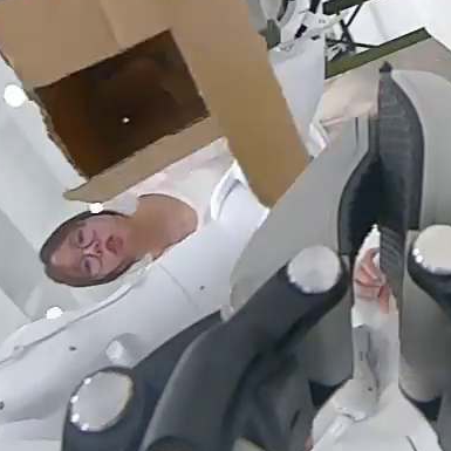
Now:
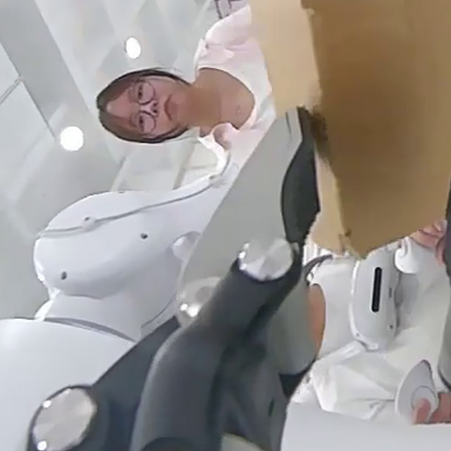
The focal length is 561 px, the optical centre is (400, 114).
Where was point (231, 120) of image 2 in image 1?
[178, 237]
